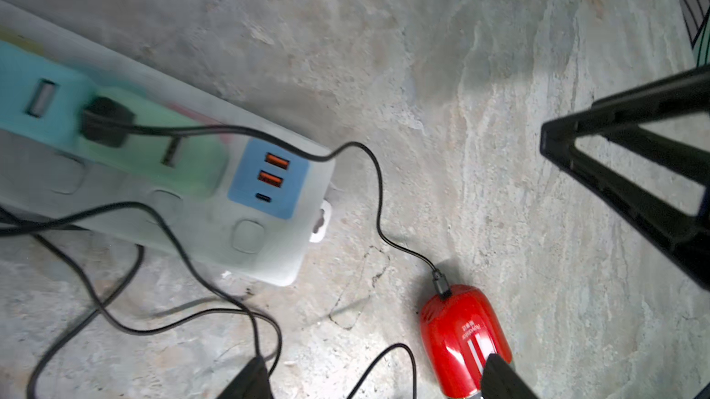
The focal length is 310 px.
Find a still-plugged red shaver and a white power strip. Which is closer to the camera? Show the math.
Still-plugged red shaver: at (462, 334), depth ≈ 19.7 cm
White power strip: at (34, 177), depth ≈ 13.7 cm
Depths: 13.7 < 19.7
Closer to the camera: white power strip
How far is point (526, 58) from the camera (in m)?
0.271
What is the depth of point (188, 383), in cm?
17.5
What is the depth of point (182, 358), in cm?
17.5
